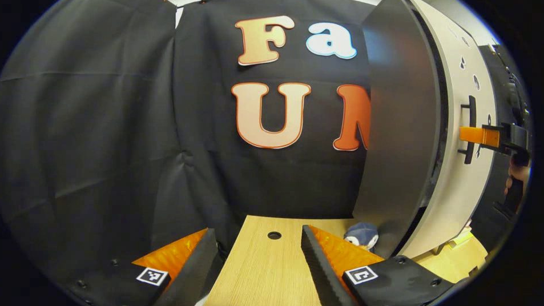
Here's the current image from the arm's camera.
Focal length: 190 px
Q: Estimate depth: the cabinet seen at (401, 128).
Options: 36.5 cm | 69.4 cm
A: 36.5 cm
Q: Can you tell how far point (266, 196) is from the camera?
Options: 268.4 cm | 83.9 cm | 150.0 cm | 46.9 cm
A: 83.9 cm
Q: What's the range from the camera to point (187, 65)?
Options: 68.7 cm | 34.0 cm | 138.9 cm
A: 68.7 cm
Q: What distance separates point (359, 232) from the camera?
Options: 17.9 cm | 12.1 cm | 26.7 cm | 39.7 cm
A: 39.7 cm
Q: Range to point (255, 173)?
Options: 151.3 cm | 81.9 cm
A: 81.9 cm
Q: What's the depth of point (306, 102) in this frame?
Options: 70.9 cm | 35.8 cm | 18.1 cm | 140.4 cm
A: 70.9 cm
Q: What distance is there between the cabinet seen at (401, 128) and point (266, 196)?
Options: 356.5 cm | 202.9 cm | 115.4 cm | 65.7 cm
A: 65.7 cm
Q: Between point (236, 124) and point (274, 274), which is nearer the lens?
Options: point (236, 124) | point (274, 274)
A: point (274, 274)
